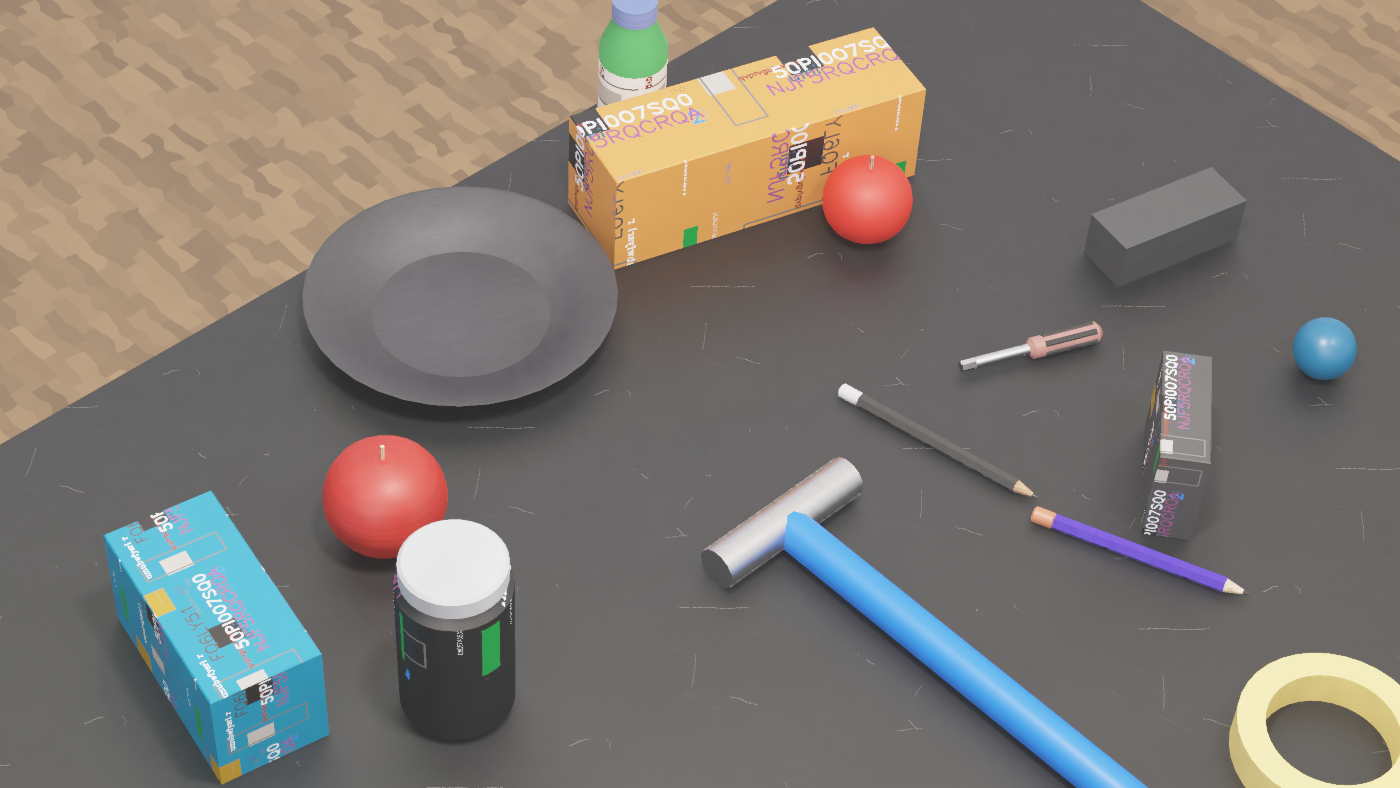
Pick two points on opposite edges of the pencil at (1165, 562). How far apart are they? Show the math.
Actual size: about 13.6 cm
Endpoints: (1032, 513), (1248, 594)
Size in pixels = sqrt((1248 - 1032)^2 + (594 - 513)^2) = 231 px
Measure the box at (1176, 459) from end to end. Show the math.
Actual size: about 11.2 cm
Endpoints: (1174, 537), (1180, 353)
Size in pixels = sqrt((1180 - 1174)^2 + (537 - 353)^2) = 184 px
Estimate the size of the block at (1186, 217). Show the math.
Actual size: about 10.9 cm
Endpoints: (1089, 256), (1240, 196)
Size in pixels = sqrt((1240 - 1089)^2 + (256 - 196)^2) = 162 px
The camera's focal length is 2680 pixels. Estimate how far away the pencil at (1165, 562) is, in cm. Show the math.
Depth = focal length * actual size / size in pixels = 2680 * 13.6 / 231 = 157.8 cm
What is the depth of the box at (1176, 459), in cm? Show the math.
Depth = focal length * actual size / size in pixels = 2680 * 11.2 / 184 = 163.1 cm
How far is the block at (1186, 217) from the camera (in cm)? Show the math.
Depth = focal length * actual size / size in pixels = 2680 * 10.9 / 162 = 180.3 cm
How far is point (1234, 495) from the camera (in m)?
1.646
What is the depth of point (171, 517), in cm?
149.9
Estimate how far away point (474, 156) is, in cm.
305.8
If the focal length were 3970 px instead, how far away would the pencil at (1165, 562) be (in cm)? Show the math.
Depth = focal length * actual size / size in pixels = 3970 * 13.6 / 231 = 233.7 cm
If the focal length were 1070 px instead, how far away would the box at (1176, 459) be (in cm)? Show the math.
Depth = focal length * actual size / size in pixels = 1070 * 11.2 / 184 = 65.1 cm
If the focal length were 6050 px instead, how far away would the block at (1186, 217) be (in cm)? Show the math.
Depth = focal length * actual size / size in pixels = 6050 * 10.9 / 162 = 407.1 cm
